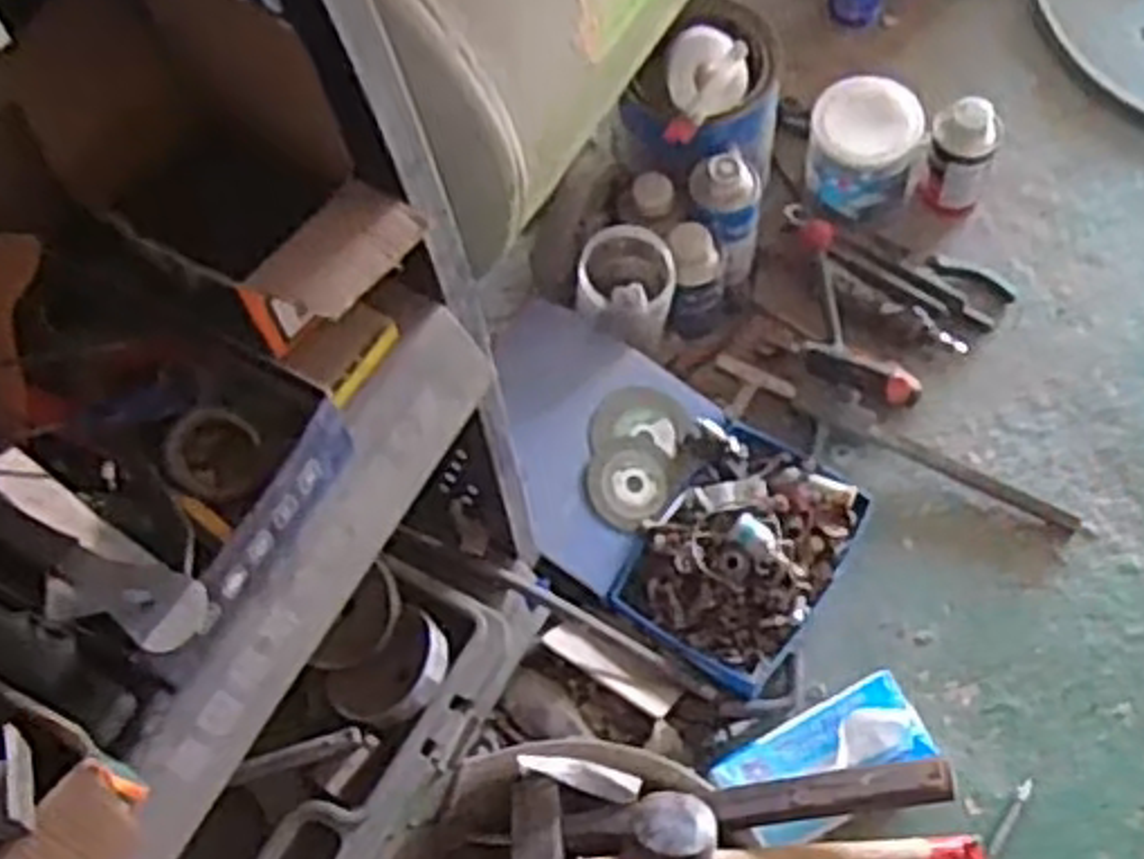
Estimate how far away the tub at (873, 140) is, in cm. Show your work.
Edges: (863, 75), (863, 223)
Real size ≈ 14.5 cm
Size in the image = 223 - 75 = 148 px
Focal length ≈ 1250 px
Depth = focal length · real size / size in the image = 1250 · 14.5 / 148 = 122.5 cm
